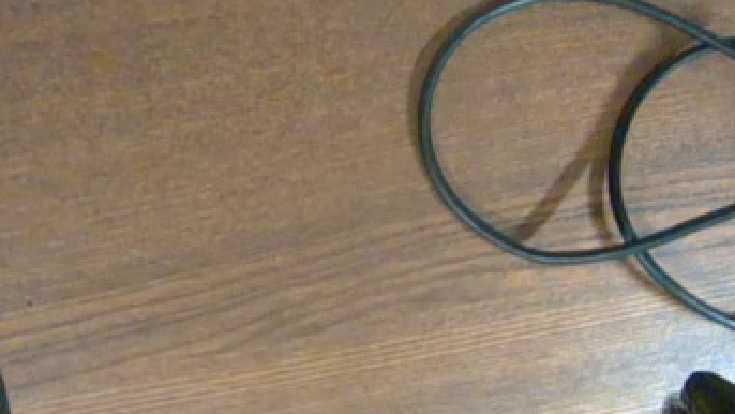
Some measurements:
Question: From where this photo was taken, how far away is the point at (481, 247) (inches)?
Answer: about 12.5 inches

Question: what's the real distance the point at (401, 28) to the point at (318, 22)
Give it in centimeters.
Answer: about 3.9 centimeters

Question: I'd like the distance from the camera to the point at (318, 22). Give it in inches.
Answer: about 12.3 inches

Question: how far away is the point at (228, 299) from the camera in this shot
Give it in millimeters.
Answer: about 303 millimeters

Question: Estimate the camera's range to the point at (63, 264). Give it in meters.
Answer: about 0.296 meters

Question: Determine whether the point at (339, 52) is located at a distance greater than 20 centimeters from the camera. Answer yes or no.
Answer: yes

